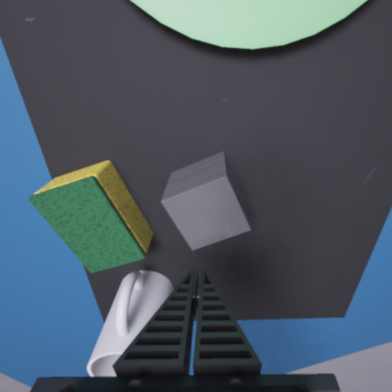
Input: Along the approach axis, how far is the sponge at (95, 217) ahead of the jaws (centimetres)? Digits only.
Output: 7.5
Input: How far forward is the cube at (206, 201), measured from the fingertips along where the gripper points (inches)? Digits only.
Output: 2.5
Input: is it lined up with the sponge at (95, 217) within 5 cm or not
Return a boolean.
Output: false
